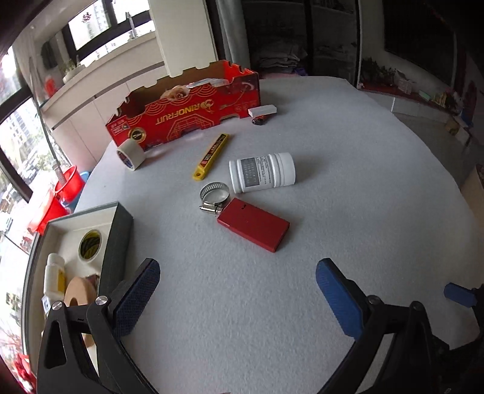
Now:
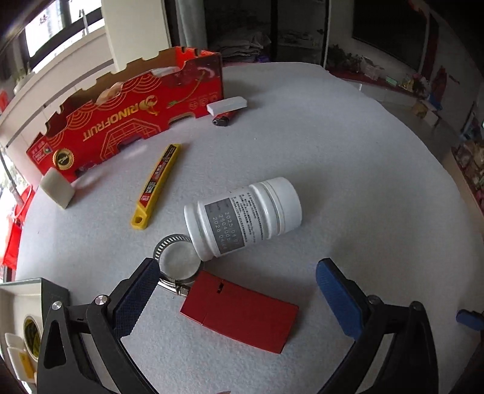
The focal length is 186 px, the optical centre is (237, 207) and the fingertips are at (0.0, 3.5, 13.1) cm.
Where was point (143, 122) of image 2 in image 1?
[202, 117]
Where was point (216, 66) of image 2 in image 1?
[255, 82]
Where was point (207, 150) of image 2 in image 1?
[247, 139]
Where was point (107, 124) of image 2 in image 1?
[176, 115]
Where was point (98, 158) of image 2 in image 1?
[165, 138]
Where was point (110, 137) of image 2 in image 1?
[176, 124]
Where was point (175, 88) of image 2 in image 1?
[226, 95]
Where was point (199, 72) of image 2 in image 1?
[243, 85]
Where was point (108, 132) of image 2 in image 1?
[175, 121]
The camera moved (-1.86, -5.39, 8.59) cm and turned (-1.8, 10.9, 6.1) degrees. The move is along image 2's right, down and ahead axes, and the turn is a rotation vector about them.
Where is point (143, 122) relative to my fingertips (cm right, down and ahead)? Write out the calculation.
Match in image 1: (202, 117)
Lens distortion: too large to triangulate
Estimated depth ≈ 19.8 cm
Right of the camera ≈ -12.0 cm
Down from the camera ≈ -10.7 cm
Offset = (right, down, depth) − fingertips = (-12.0, -10.7, 19.8) − (0.0, 3.5, 13.1) = (-12.0, -14.2, 6.7) cm
Between the fingers? no
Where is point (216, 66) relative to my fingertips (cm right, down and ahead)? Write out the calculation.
Match in image 1: (255, 82)
Lens distortion: too large to triangulate
Estimated depth ≈ 18.6 cm
Right of the camera ≈ -2.7 cm
Down from the camera ≈ -17.8 cm
Offset = (right, down, depth) − fingertips = (-2.7, -17.8, 18.6) − (0.0, 3.5, 13.1) = (-2.7, -21.3, 5.5) cm
Between the fingers? no
